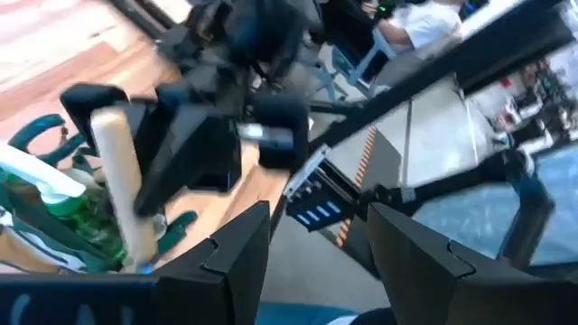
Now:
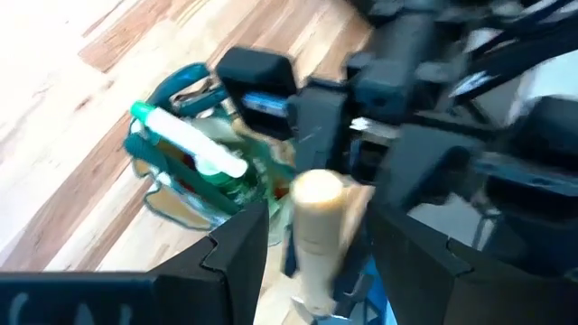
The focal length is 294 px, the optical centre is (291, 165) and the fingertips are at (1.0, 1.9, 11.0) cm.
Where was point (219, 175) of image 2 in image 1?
[65, 202]
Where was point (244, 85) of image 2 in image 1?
[86, 107]
